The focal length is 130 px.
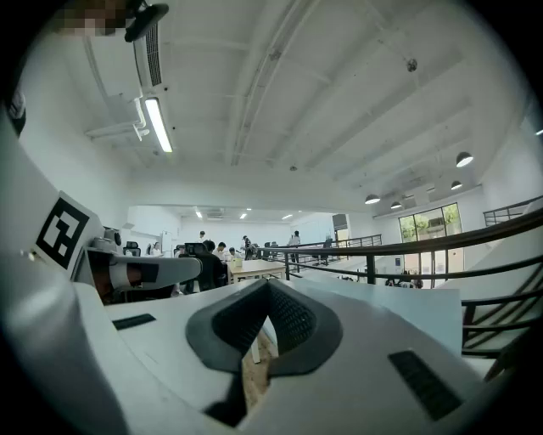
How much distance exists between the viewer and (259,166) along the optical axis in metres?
4.066

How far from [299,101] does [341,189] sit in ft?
13.753

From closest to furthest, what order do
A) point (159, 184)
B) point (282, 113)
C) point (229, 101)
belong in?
1. point (229, 101)
2. point (282, 113)
3. point (159, 184)

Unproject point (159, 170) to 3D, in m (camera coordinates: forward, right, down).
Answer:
(2.977, -3.338, -1.337)

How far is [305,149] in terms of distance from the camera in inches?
140.78

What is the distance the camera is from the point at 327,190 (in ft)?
16.149

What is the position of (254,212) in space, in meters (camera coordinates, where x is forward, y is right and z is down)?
(6.189, -0.844, -0.123)

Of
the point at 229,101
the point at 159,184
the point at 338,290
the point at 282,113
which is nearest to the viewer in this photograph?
the point at 338,290

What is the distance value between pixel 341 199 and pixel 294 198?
2.355m

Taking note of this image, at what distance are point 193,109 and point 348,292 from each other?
11.251 ft

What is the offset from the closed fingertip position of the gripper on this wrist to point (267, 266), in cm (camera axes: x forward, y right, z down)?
(187.5, -5.4, 76.8)

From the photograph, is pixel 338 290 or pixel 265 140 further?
pixel 265 140

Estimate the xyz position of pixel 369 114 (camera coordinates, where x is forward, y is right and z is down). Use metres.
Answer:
(2.149, 2.359, -2.432)

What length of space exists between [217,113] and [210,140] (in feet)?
2.823

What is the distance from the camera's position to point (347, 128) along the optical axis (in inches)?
106.66

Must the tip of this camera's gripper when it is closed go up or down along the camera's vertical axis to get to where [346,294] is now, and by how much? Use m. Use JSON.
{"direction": "down", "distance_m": 0.459}

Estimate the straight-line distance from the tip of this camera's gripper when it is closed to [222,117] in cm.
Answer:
311.0

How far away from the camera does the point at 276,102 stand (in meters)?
2.077

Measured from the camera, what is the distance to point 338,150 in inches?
137.47

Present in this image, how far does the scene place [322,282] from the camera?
0.994 metres

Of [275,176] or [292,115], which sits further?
[275,176]

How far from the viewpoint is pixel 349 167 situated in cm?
425.9

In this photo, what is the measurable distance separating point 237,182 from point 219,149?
3.562ft

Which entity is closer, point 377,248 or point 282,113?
point 377,248

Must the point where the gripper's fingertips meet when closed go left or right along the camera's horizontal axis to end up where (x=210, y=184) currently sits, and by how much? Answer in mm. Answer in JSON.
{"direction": "left", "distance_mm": 1759}

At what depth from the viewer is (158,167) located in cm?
297.5

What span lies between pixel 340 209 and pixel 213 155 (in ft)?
16.894
